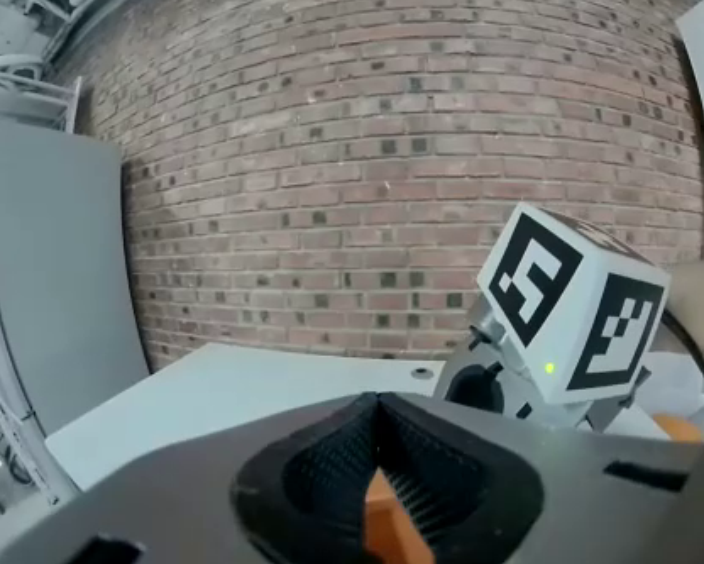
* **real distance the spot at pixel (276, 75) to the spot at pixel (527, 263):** 87cm
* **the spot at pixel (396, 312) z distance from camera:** 71cm
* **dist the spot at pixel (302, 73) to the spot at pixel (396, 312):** 76cm
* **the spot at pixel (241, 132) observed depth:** 70cm
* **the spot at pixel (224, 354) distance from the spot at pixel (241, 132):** 71cm
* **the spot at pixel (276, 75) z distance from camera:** 63cm
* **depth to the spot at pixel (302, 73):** 62cm
